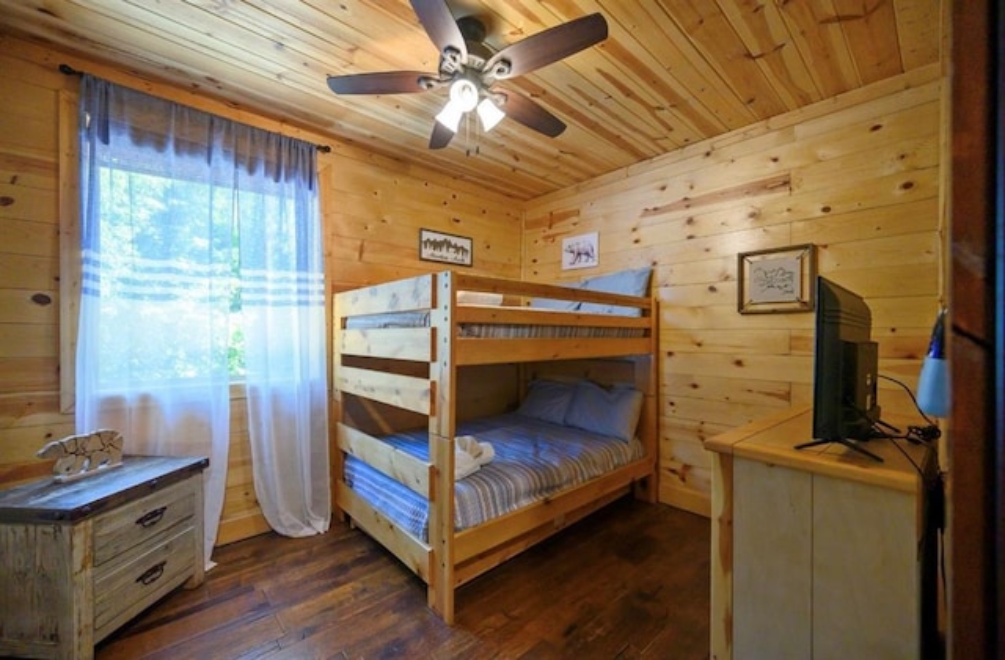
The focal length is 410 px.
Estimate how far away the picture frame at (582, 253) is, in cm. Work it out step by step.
Edges: (580, 234), (580, 269)
Actual size ≈ 26.9 cm
Apparent size = 269 − 234 = 35 px
Depth = focal length × actual size ÷ apparent size = 410 × 26.9 ÷ 35 = 315.1 cm
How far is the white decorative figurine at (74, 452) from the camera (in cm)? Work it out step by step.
Edges: (39, 458), (119, 432)
Actual size ≈ 33.6 cm
Apparent size = √((119 − 39)² + (458 − 432)²) = 84 px
Depth = focal length × actual size ÷ apparent size = 410 × 33.6 ÷ 84 = 164.0 cm
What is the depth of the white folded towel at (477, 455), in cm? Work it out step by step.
Edges: (464, 435), (464, 478)
Actual size ≈ 20.3 cm
Apparent size = 478 − 435 = 43 px
Depth = focal length × actual size ÷ apparent size = 410 × 20.3 ÷ 43 = 193.6 cm
